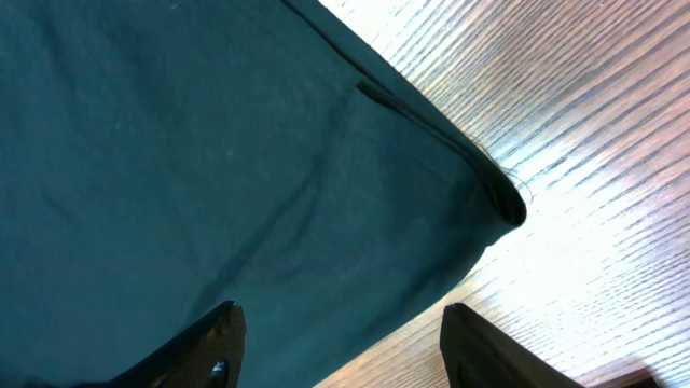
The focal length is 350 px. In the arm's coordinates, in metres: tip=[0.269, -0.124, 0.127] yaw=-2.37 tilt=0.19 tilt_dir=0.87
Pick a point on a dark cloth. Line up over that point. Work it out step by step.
Dark cloth: pixel (235, 167)
Spot straight below the gripper: (385, 155)
Gap right in the picture ≈ -0.102 m
Gap up in the picture ≈ -0.016 m
Picture right, in the arm's axes = (cos(yaw), sin(yaw)) = (cos(-2.37), sin(-2.37)) = (-0.717, -0.697)
Picture up, in the arm's axes = (-sin(yaw), cos(yaw)) = (0.697, -0.717)
Move = gap right × picture right + gap up × picture up = -0.102 × (-0.717, -0.697) + (-0.016) × (0.697, -0.717) = (0.062, 0.083) m
Goal = tip + move = (0.269, -0.124) + (0.062, 0.083) = (0.331, -0.041) m
Distance to move = √(0.062² + 0.083²) = 0.104 m
Lined up before the move (within 0.02 m)? 0.104 ≥ 0.02, so no
